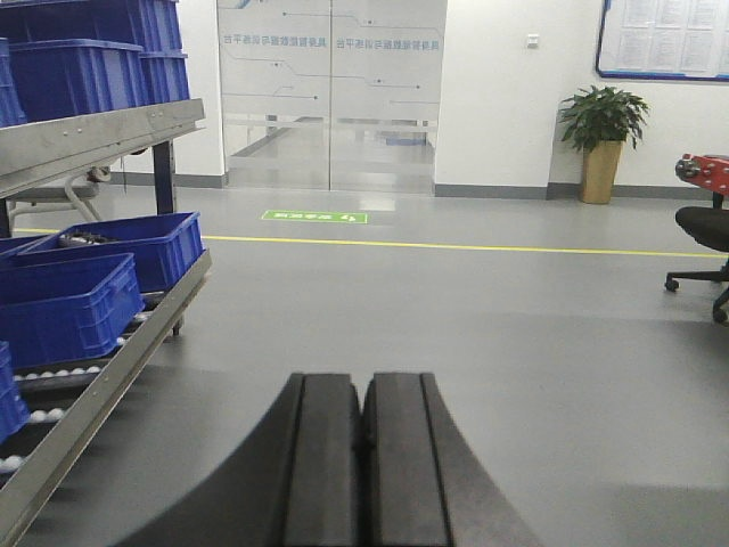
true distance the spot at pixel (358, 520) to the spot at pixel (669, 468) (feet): 5.7
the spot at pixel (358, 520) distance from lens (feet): 0.3
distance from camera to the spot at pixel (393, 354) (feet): 6.8
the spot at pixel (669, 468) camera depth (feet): 4.9
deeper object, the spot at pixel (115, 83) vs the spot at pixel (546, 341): spot at pixel (546, 341)
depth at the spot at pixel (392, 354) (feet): 6.8
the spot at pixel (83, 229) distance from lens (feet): 6.4
